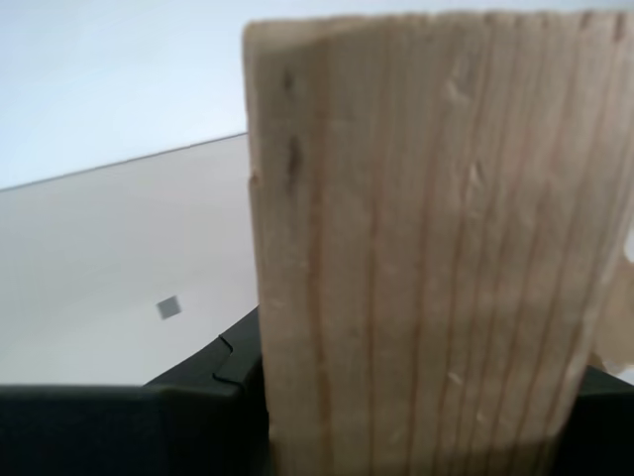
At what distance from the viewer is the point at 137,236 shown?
1.807 ft

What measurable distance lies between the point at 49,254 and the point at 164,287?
0.163 metres

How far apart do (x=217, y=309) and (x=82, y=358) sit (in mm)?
163

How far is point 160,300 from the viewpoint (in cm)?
50.9

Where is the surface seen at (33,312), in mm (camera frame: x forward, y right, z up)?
(476, -358, -87)

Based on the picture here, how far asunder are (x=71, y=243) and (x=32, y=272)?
0.190 feet

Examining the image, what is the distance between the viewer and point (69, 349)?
46.0cm

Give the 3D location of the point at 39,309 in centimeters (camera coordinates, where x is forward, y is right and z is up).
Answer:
(48.0, -35.3, -8.4)

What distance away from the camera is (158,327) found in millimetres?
487

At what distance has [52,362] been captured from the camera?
1.473 feet

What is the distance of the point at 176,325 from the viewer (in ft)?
1.606

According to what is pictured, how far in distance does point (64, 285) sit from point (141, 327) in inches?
4.75

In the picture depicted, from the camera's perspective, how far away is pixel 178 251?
0.539 metres

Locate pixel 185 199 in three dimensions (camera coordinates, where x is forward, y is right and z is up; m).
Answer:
(0.527, -0.186, 0.058)

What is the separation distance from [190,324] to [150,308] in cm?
6.0

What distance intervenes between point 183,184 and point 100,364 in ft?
0.806

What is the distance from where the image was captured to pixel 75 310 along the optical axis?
489mm

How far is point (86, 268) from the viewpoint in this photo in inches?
20.43
